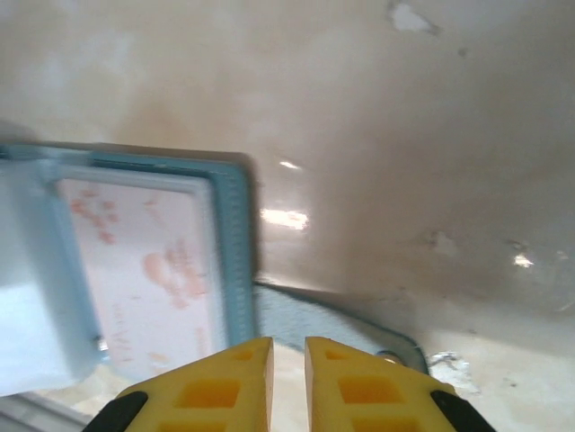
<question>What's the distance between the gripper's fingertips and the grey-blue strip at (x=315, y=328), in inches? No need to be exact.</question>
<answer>1</answer>
